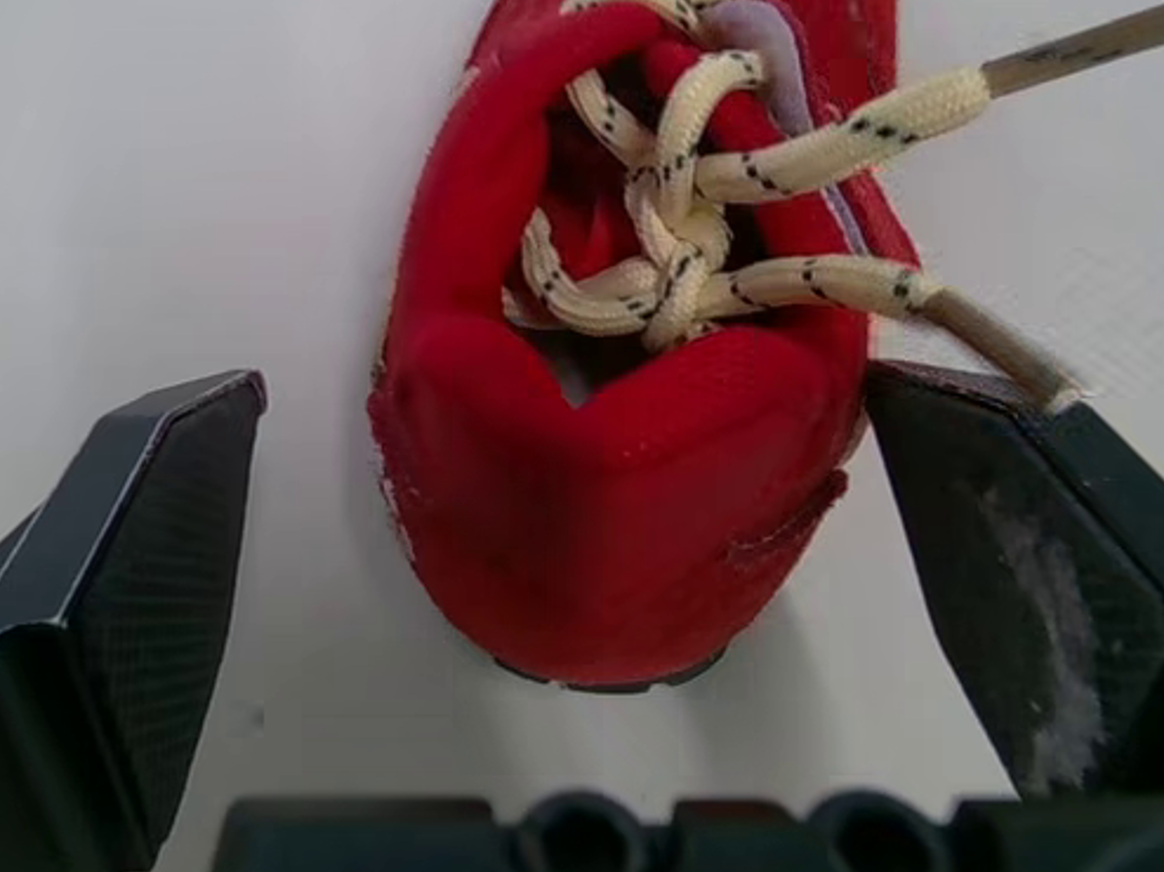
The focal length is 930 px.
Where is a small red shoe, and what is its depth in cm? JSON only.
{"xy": [602, 531], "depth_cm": 8.0}
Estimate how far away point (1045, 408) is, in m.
0.07
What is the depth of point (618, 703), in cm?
11.6
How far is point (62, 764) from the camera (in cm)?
6.3
